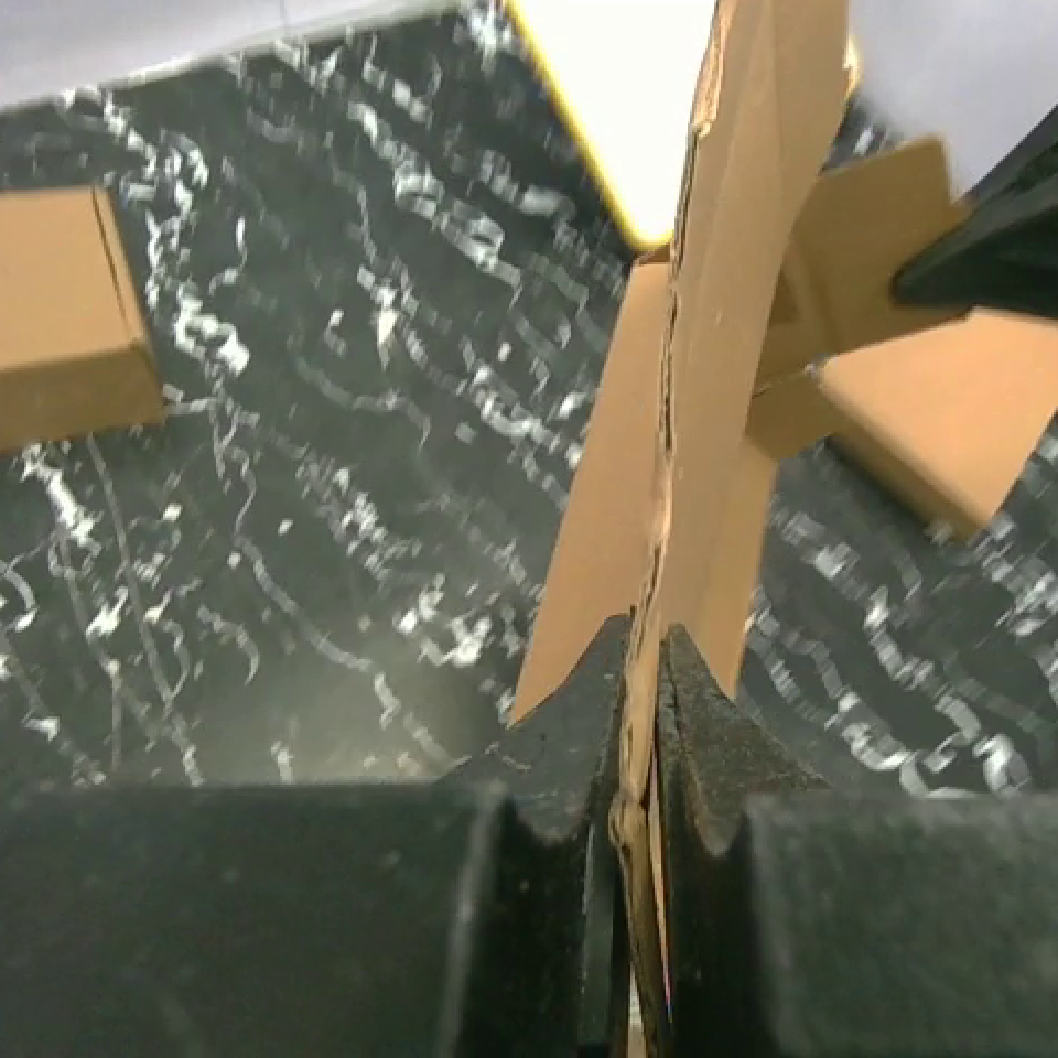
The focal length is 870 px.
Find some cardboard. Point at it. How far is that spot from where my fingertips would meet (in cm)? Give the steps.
Where the fingertips would meet: at (647, 645), depth: about 14.9 cm
Cardboard: at (60, 347), depth: about 35.7 cm
Ahead = object depth - fingertip depth = 35.7 - 14.9 = 20.8 cm
Right of the fingertips: about -24.8 cm
Down from the fingertips: about -9.7 cm
Straight-line distance = sqrt(ahead^2 + right^2 + down^2) = sqrt(20.8^2 + (-24.8)^2 + (-9.7)^2) = 33.8 cm
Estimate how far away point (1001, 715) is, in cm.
48.2
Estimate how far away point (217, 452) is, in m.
0.410
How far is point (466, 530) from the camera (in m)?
0.432
